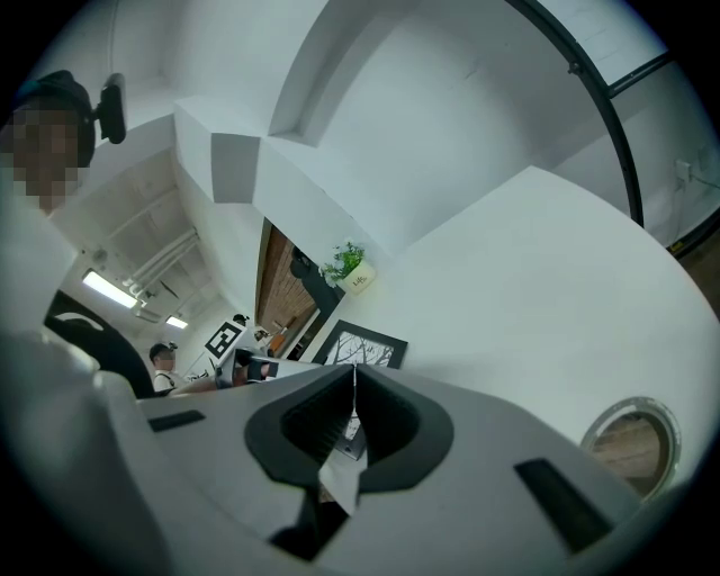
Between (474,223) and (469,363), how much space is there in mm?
307

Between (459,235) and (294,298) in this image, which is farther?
(294,298)

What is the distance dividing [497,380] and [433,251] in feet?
1.07

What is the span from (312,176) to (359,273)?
401mm

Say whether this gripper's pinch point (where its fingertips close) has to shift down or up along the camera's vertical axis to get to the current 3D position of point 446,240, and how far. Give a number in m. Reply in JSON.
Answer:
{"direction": "up", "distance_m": 0.154}

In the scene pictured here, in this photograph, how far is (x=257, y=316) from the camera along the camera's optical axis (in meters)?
3.23

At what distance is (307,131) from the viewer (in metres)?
0.58

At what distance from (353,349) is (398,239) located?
1.837ft

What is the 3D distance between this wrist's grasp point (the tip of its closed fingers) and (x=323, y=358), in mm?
123

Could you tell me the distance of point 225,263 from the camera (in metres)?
1.93

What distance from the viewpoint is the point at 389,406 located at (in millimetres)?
72

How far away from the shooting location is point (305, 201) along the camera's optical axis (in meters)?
0.63

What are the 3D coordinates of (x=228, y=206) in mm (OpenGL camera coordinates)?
(-1013, 587, -1047)

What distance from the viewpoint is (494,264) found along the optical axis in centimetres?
19.9

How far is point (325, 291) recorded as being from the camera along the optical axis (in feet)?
3.36

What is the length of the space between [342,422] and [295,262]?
1090 millimetres

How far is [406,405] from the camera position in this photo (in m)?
0.06

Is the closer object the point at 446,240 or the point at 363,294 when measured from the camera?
the point at 446,240

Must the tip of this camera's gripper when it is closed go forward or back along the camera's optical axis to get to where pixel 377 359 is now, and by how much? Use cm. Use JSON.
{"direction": "forward", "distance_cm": 9.7}

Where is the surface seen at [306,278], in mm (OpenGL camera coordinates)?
(-375, 32, -1138)

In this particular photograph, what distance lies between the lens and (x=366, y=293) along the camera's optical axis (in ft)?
1.86

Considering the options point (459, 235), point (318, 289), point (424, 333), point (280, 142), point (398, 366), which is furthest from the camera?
point (318, 289)

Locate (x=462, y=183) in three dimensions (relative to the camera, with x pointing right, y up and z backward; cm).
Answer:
(35.5, 34.6, -49.3)

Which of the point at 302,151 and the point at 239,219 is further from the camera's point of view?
the point at 239,219

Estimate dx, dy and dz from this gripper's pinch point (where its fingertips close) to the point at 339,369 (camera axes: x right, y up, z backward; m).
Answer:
(-0.006, 0.001, 0.010)

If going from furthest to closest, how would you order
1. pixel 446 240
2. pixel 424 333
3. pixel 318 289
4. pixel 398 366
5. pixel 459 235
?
pixel 318 289, pixel 446 240, pixel 459 235, pixel 424 333, pixel 398 366

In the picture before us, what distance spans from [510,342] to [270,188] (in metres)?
0.91
